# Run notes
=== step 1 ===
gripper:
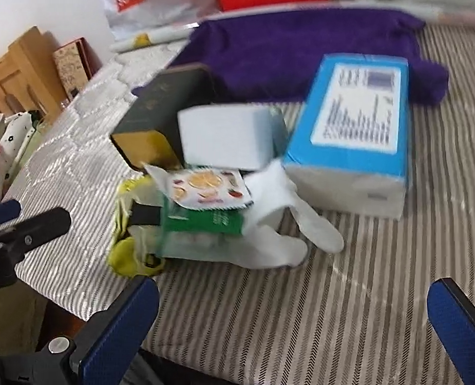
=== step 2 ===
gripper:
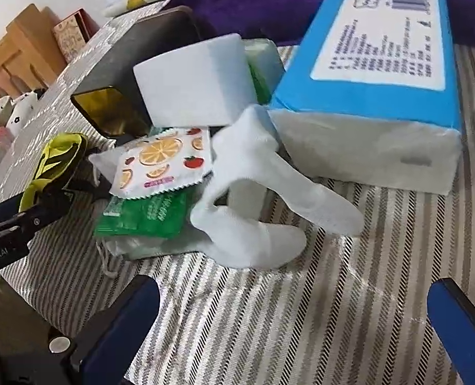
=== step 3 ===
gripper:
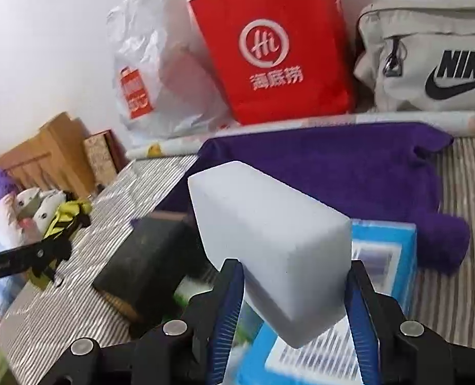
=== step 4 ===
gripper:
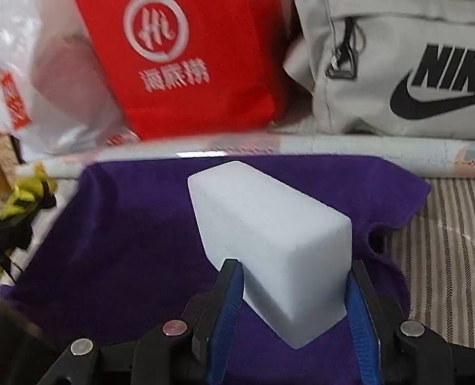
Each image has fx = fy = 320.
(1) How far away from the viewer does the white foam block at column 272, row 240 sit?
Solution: 0.095 meters
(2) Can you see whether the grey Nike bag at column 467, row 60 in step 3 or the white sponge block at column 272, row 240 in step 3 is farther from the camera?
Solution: The grey Nike bag
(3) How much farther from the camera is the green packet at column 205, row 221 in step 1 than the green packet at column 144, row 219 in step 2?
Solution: 0.062 meters
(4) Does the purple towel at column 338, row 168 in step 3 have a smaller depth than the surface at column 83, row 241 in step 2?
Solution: No
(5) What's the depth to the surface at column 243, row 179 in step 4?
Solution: 0.133 meters
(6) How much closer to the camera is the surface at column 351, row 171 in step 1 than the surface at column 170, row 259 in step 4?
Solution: 0.069 meters
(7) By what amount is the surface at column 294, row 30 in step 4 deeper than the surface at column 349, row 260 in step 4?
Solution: 0.248 meters
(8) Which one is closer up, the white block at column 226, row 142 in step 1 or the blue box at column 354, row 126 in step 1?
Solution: The blue box
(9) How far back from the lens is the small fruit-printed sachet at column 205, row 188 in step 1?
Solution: 0.250 meters
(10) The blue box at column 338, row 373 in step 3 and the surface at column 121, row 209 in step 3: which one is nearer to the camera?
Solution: The blue box at column 338, row 373 in step 3
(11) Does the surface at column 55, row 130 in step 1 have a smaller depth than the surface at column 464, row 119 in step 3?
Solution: No
